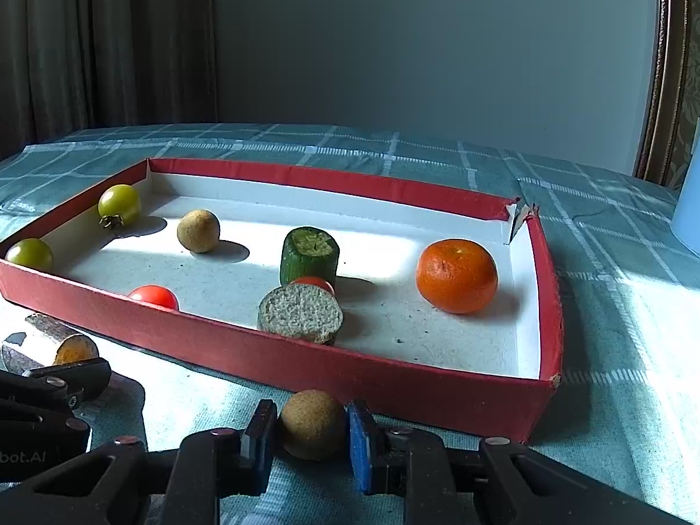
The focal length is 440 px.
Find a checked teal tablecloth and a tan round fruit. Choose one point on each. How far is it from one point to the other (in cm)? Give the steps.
Checked teal tablecloth: pixel (667, 327), depth: about 22.0 cm
Tan round fruit: pixel (313, 423), depth: about 13.4 cm
Difference across the image: about 23.8 cm
Depth difference = 22.0 - 13.4 = 8.6 cm
Total distance = sqrt(difference across the image^2 + depth difference^2) = sqrt(23.8^2 + 8.6^2) = 25.3 cm
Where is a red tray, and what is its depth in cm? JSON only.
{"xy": [410, 379], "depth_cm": 15.6}
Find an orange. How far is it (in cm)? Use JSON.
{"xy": [456, 275], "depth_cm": 21.8}
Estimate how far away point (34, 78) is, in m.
0.74
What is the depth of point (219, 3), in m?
1.12
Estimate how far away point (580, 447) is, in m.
0.15
